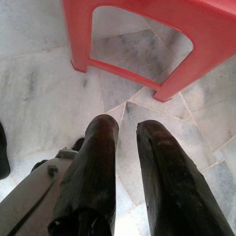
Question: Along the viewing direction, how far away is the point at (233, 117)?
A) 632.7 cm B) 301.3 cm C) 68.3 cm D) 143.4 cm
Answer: C) 68.3 cm

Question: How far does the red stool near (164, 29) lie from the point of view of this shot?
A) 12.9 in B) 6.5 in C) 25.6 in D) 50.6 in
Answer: C) 25.6 in

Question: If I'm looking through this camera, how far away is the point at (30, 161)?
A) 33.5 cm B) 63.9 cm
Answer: B) 63.9 cm

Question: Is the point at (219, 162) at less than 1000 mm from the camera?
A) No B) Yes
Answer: B) Yes

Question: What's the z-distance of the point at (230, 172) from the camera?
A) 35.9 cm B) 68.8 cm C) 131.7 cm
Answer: B) 68.8 cm

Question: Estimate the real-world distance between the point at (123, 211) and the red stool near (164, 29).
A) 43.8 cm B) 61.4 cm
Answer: B) 61.4 cm

